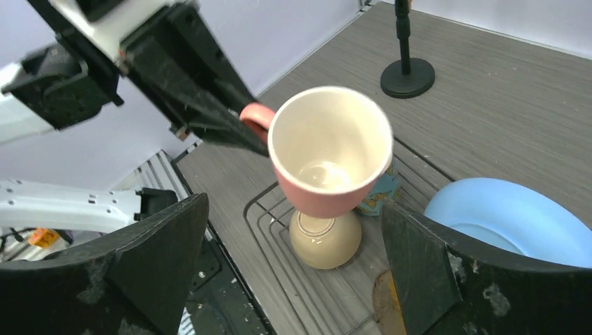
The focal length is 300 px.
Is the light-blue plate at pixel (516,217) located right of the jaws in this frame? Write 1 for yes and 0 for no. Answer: 1
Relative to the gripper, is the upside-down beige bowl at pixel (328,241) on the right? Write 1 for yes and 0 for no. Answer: 1
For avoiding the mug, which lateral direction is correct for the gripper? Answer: left
